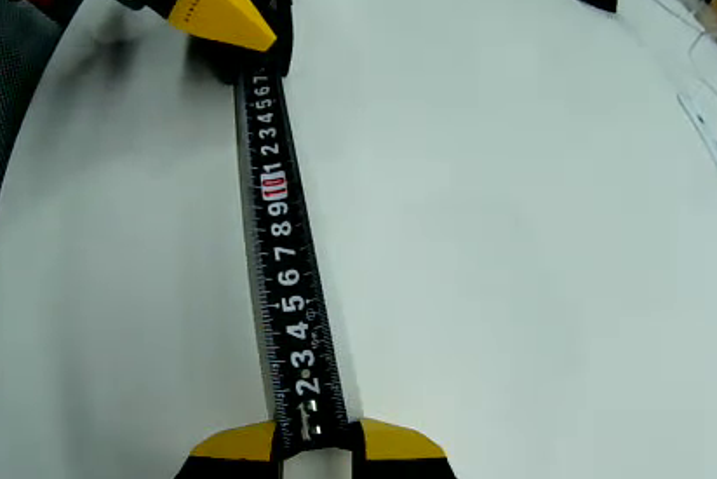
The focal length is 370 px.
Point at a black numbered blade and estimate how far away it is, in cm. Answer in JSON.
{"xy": [289, 309], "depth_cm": 12.1}
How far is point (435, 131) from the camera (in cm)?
17.3
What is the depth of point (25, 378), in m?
0.125
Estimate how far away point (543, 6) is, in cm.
23.2
